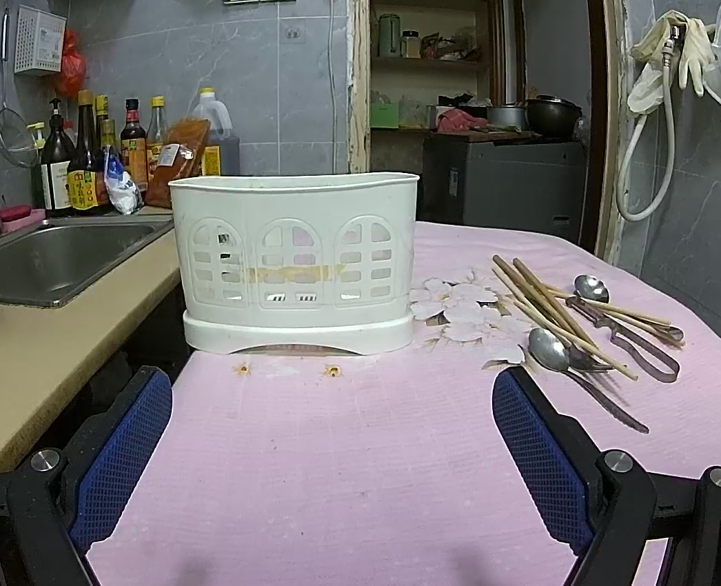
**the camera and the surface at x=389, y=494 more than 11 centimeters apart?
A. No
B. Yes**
B.

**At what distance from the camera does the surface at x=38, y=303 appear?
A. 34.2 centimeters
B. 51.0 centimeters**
A.

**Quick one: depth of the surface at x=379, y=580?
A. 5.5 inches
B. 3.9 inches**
A.

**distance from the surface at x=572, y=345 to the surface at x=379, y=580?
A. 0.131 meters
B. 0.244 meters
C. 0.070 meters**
B.

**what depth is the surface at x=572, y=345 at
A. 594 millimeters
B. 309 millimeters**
B.

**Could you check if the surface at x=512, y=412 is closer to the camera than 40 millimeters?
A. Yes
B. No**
B.

